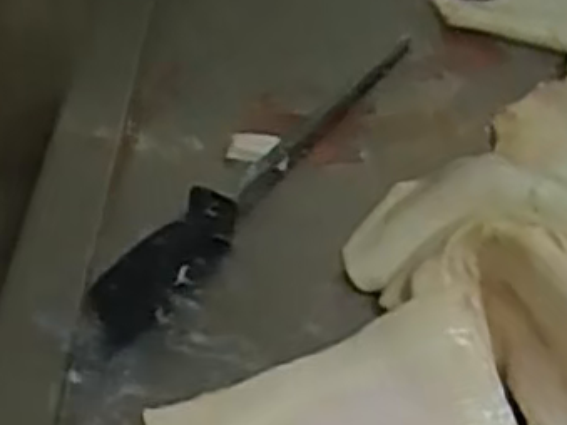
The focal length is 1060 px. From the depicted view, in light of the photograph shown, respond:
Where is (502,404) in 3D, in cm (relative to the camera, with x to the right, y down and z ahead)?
(12.0, 10.5, 58.4)

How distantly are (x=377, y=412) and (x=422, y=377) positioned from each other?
32 millimetres

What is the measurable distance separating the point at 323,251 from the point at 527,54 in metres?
0.281

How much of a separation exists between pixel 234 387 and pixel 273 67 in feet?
1.566

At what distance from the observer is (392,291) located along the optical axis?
0.648 meters

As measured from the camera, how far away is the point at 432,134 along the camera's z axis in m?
0.768

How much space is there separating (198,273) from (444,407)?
0.188 m

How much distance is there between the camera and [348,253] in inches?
26.88

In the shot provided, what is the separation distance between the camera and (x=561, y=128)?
783 mm

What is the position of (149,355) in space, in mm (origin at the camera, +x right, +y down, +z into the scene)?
(-79, 85, 623)

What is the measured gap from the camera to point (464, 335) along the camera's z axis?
1.965ft

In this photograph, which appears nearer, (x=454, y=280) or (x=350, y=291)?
(x=454, y=280)

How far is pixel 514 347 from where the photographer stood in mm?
592

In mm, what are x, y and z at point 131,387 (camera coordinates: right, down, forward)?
(-88, 101, 606)

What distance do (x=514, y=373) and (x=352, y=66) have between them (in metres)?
0.491

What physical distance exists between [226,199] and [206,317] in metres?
0.077

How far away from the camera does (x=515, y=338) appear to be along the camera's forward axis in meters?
0.591

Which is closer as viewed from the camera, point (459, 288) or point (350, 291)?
point (459, 288)

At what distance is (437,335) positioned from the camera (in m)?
0.600

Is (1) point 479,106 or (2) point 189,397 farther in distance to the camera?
(1) point 479,106

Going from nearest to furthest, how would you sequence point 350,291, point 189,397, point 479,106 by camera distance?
point 189,397 → point 350,291 → point 479,106

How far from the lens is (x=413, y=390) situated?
0.579 m

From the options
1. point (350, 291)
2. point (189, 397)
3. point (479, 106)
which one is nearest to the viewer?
point (189, 397)
